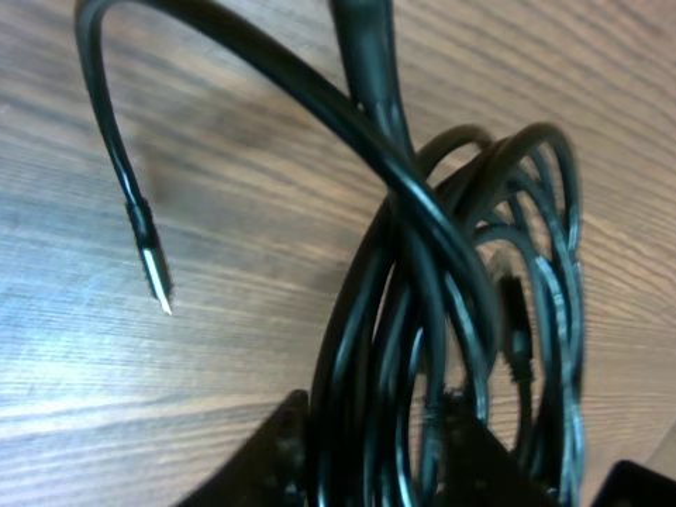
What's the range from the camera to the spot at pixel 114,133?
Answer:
About 17.4cm
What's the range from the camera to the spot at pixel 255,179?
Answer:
About 20.7cm
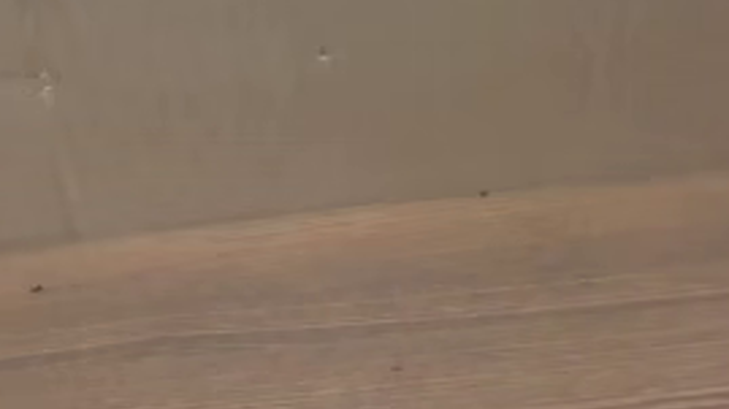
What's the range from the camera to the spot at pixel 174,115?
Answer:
About 61.5cm
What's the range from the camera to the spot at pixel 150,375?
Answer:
About 46.3cm
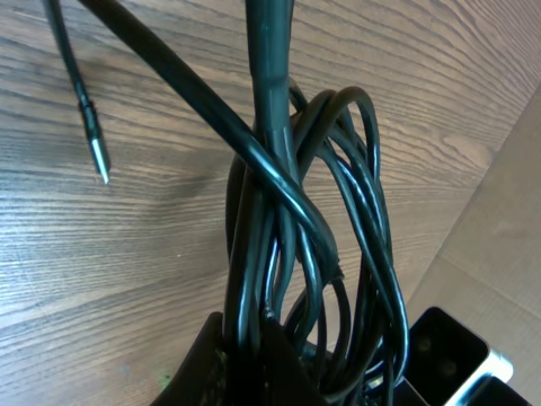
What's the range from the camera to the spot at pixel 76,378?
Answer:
About 27.9cm
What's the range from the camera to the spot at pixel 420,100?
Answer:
About 41.2cm
